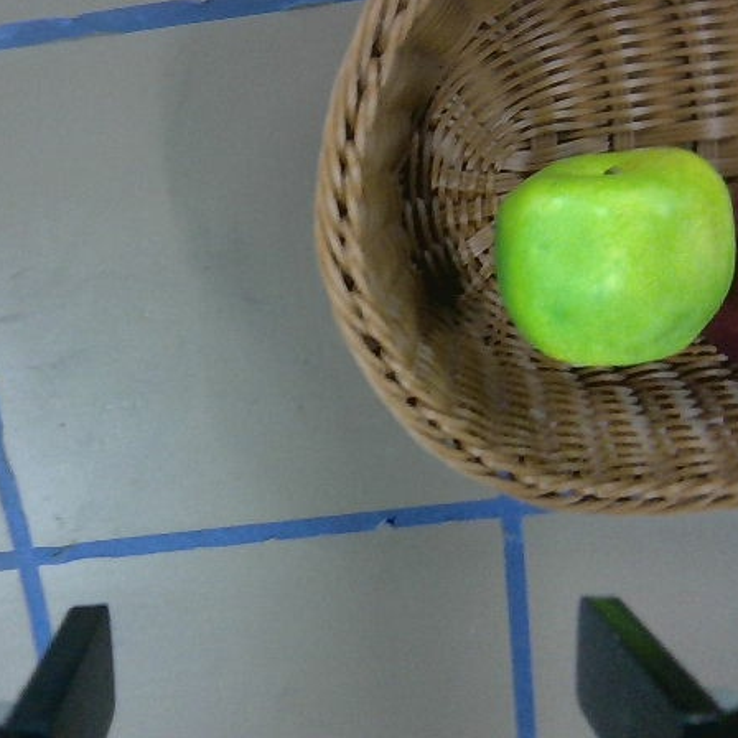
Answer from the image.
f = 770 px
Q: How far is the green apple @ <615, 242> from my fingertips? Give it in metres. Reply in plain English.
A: From the end effector fingertips to the green apple @ <615, 242> it is 0.158 m.
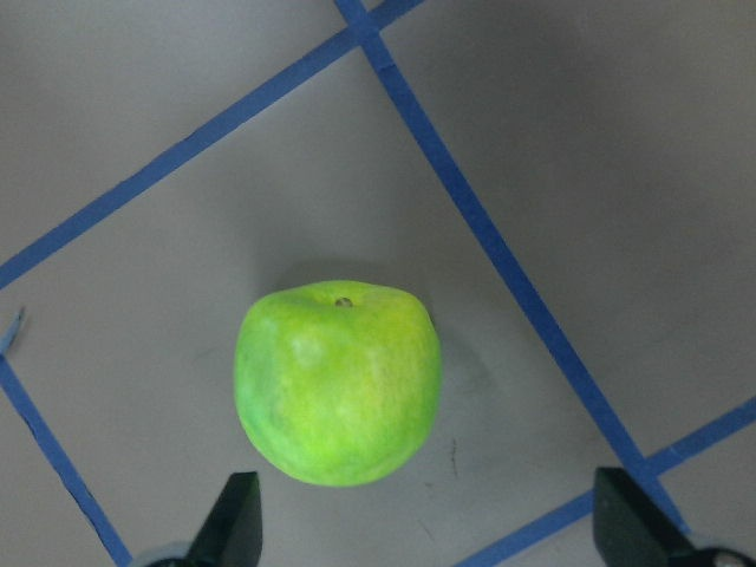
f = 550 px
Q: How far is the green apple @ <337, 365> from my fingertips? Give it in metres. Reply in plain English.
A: From the end effector fingertips to the green apple @ <337, 365> it is 0.048 m.
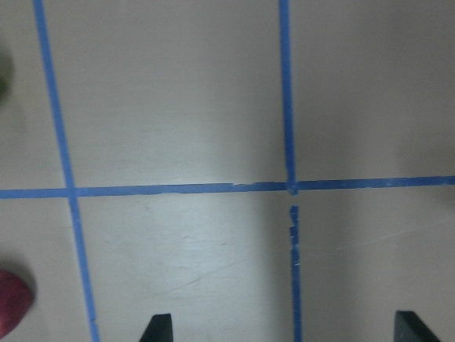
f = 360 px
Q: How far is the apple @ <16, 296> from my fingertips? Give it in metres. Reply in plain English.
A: From the end effector fingertips to the apple @ <16, 296> it is 0.362 m.
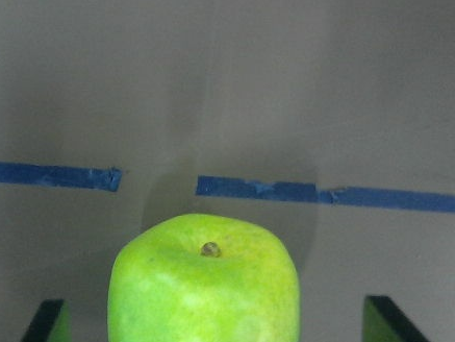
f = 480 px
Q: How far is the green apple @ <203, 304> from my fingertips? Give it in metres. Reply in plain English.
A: From the end effector fingertips to the green apple @ <203, 304> it is 0.010 m.
